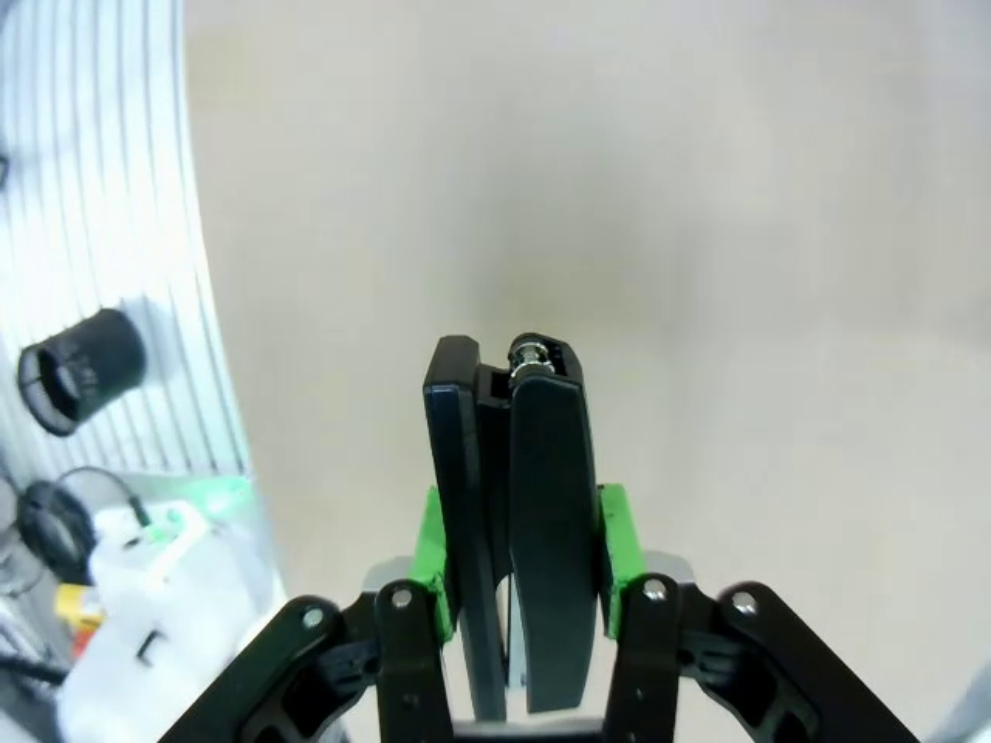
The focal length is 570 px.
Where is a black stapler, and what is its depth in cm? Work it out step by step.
Location: (533, 482)
Endpoints: (447, 532), (599, 511)
Size in the image = √((599 − 447)² + (532 − 511)²) = 153 px
Real size ≈ 3.3 cm
Distance from the camera = focal length × real size ÷ size in the image = 570 × 3.3 ÷ 153 = 12.3 cm
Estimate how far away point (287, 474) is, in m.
0.299
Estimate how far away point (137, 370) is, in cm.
42.9
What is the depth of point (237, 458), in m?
0.459
